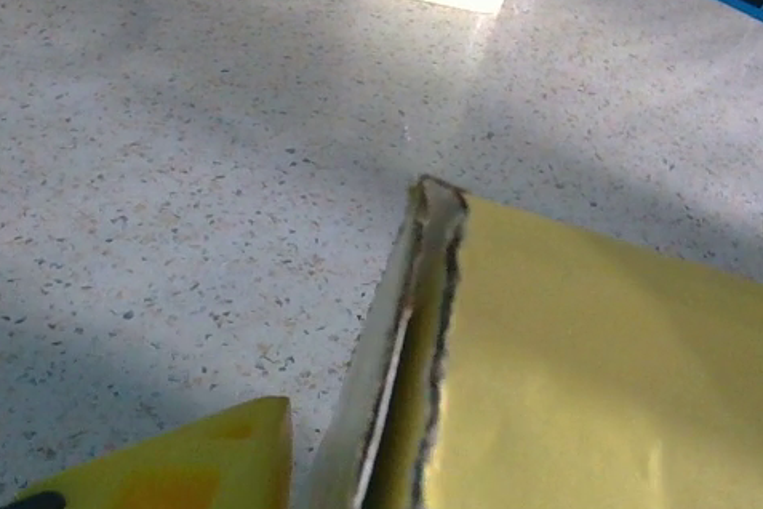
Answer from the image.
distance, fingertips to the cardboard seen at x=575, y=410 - 2.0 in
